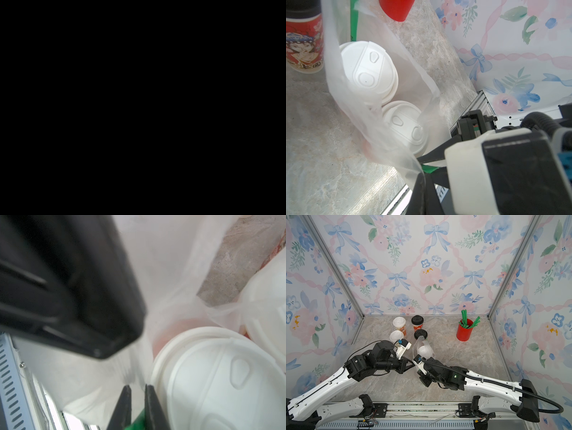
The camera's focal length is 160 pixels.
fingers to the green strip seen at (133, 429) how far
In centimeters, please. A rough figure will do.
Approximately 3 centimeters.
